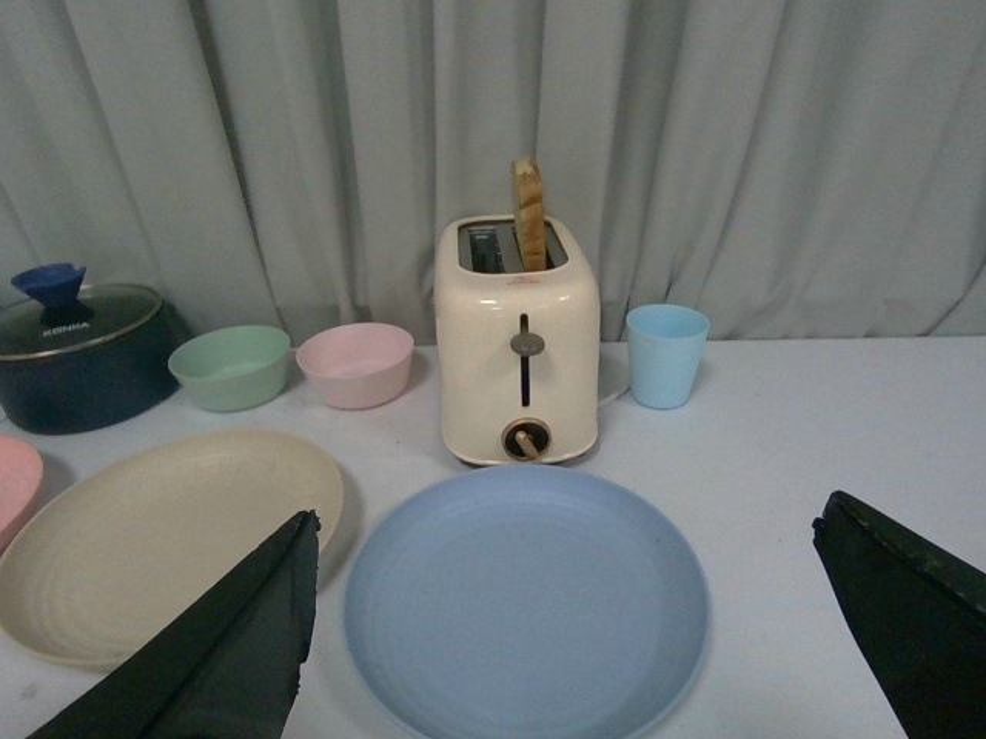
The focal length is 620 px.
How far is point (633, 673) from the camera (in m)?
0.351
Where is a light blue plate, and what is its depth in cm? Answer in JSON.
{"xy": [529, 601], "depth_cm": 39.9}
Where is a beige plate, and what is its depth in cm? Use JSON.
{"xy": [120, 553], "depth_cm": 44.4}
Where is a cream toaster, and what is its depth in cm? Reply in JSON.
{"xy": [518, 331], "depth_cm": 44.8}
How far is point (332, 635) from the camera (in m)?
0.386
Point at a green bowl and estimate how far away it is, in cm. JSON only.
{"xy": [254, 350], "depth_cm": 67.7}
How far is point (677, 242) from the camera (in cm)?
64.3
